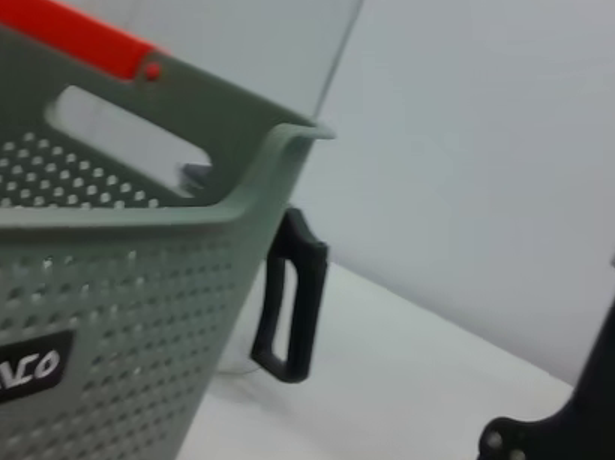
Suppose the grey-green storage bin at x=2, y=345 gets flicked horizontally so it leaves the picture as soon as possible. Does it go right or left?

left

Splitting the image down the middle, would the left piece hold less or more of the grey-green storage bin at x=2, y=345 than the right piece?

more

